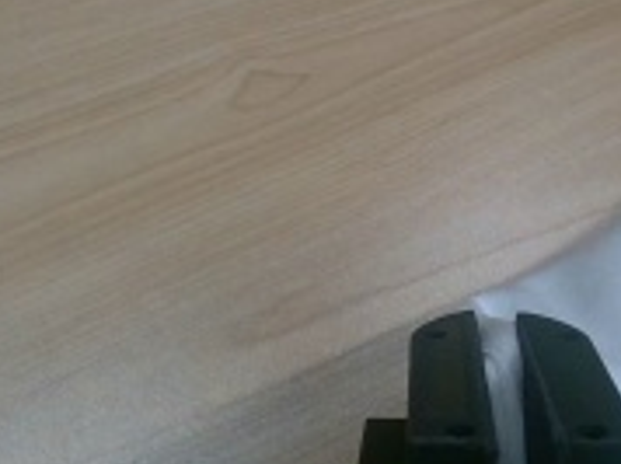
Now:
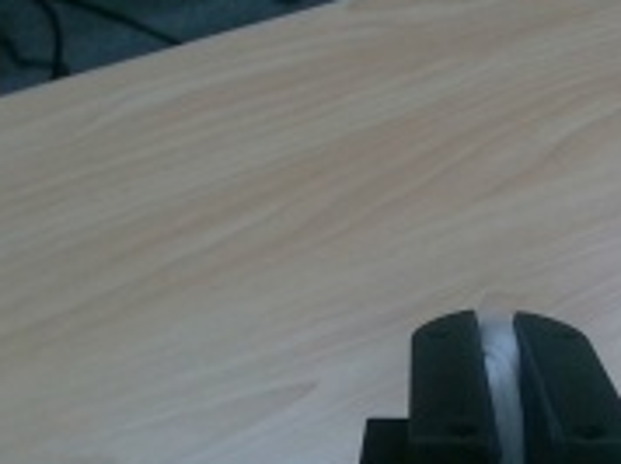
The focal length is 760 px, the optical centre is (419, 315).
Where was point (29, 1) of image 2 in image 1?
out of view
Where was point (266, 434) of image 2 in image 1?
out of view
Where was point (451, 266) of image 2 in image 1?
[193, 37]
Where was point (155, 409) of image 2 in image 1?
out of view
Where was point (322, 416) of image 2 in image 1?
out of view
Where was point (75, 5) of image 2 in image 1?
out of view
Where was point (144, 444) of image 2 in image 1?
out of view
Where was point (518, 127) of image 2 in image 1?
out of view
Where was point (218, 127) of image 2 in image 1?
out of view
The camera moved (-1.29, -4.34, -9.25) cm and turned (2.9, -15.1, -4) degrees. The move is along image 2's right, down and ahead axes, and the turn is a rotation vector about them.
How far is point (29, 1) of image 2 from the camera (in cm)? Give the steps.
In image 1: out of view, so can't triangulate
Depth by eye ~ 149.8 cm
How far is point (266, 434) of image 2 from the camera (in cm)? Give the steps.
In image 1: out of view, so can't triangulate
Depth by eye ~ 26.0 cm
